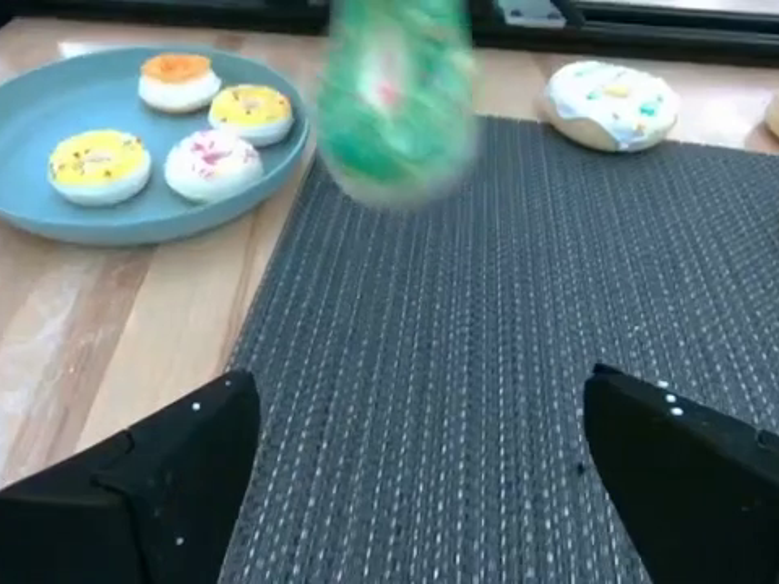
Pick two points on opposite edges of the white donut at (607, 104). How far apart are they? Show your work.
Real span ≈ 7.9 cm
Edges: (544, 91), (674, 124)
Span in pixels = √((674 − 544)² + (124 − 91)²) = 134 px
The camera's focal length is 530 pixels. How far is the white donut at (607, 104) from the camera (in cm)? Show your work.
Depth = focal length × real span / span in pixels = 530 × 7.9 / 134 = 31.2 cm
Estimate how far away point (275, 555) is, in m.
0.16
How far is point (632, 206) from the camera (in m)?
0.29
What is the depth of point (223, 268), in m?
0.24
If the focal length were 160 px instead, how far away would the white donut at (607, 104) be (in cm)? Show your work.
Depth = focal length × real span / span in pixels = 160 × 7.9 / 134 = 9.4 cm
